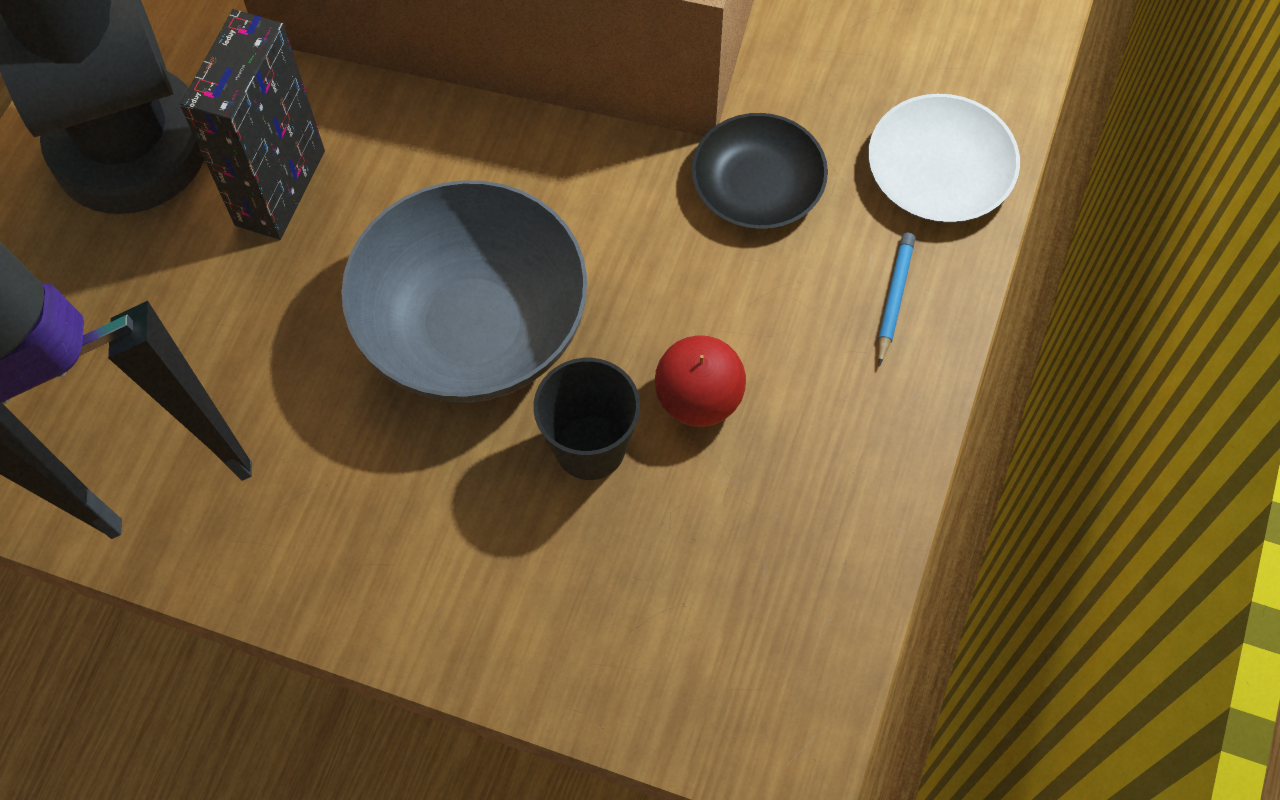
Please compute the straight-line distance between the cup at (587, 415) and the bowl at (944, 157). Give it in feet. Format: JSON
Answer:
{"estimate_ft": 1.2}
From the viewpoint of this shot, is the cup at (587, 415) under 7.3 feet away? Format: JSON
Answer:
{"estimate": true}
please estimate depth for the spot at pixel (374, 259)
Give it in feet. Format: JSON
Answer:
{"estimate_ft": 4.1}
